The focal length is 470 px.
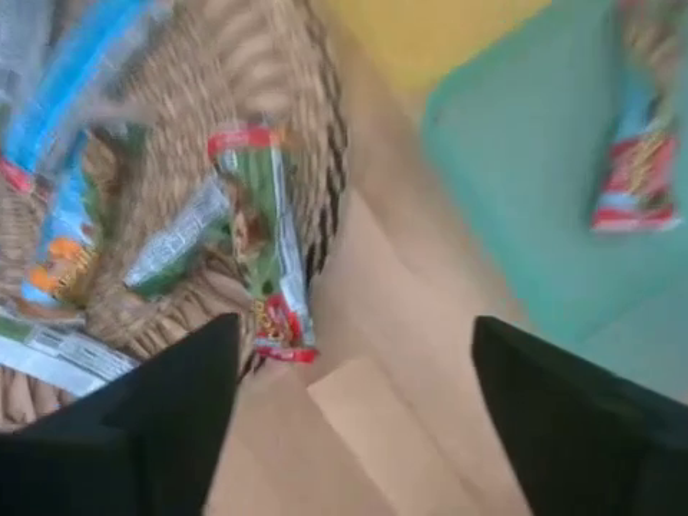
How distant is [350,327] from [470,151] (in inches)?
5.04

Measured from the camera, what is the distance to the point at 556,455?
0.076 metres

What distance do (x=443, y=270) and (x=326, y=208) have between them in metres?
0.082

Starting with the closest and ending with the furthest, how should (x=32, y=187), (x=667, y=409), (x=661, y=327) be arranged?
(x=667, y=409) < (x=32, y=187) < (x=661, y=327)

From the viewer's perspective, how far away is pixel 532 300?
28.3 cm

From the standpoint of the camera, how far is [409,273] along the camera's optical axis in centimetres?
28.3

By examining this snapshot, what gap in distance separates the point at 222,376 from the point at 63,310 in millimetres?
214

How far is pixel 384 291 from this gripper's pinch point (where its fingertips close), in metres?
0.175

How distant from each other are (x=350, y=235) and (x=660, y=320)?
0.633 ft

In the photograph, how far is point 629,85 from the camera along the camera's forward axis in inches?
10.25

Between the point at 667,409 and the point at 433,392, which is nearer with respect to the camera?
the point at 667,409

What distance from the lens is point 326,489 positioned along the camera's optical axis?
11.58 inches

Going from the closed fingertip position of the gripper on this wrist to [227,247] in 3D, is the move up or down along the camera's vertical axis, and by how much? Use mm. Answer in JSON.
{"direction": "up", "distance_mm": 24}

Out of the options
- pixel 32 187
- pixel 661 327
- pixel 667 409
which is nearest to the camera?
pixel 667 409

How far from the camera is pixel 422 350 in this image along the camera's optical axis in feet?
0.943

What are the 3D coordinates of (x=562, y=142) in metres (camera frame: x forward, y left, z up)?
(0.273, -0.128, 0.068)

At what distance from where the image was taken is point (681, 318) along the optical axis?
0.282 m

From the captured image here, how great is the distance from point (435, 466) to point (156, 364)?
26.5 centimetres

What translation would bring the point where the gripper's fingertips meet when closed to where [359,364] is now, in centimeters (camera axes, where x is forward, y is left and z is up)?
(17.8, -0.4, -4.8)

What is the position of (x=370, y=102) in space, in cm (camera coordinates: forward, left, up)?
(27.4, -1.6, 9.3)

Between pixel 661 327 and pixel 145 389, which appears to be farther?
pixel 661 327

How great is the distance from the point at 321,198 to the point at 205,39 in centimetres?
11.3

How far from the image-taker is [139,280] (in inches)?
9.60

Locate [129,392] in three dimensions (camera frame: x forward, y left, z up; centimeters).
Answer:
(6.4, 3.1, -1.9)

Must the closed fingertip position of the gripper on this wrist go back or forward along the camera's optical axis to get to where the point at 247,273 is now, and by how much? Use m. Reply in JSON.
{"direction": "forward", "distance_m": 0.154}

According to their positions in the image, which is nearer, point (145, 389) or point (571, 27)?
point (145, 389)

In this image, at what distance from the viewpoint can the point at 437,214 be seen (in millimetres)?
281
